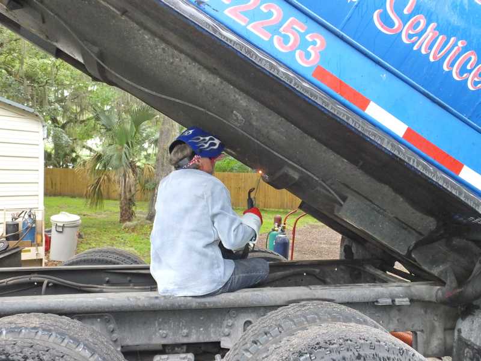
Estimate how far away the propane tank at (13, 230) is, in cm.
745.3
